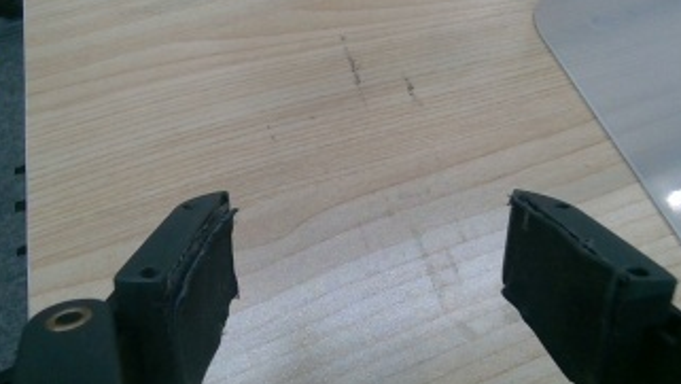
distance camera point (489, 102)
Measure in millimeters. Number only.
199
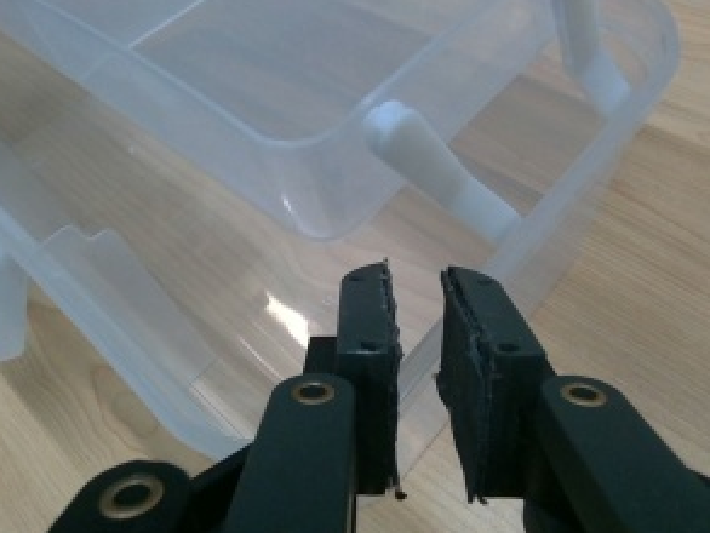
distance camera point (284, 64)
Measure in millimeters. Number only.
332
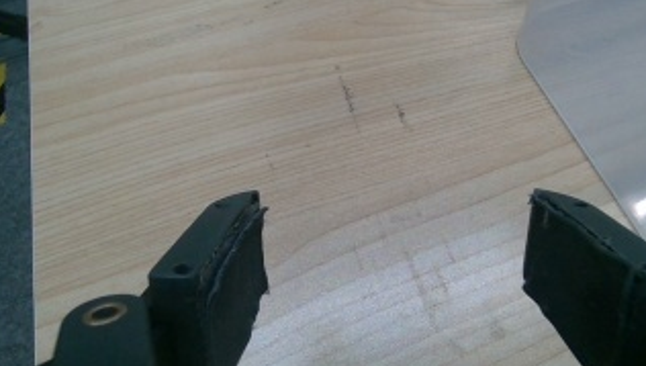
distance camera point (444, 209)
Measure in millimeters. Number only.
181
